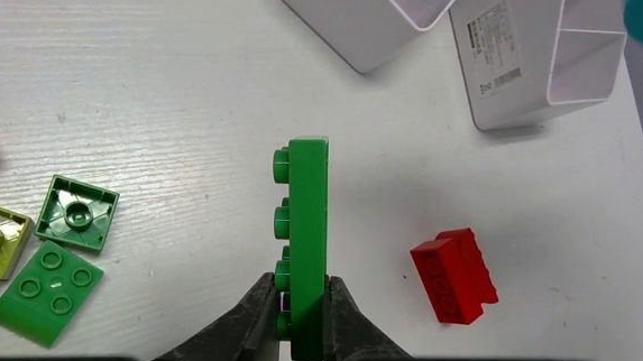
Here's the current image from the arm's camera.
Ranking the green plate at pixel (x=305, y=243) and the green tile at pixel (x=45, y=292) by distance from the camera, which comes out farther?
The green tile
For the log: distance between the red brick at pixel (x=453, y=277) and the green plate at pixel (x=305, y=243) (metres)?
Roughly 0.229m
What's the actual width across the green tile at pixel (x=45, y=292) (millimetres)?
Roughly 32mm
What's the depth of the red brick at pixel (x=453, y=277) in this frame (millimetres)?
Roughly 324mm
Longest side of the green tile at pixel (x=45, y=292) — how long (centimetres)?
Roughly 4.6cm
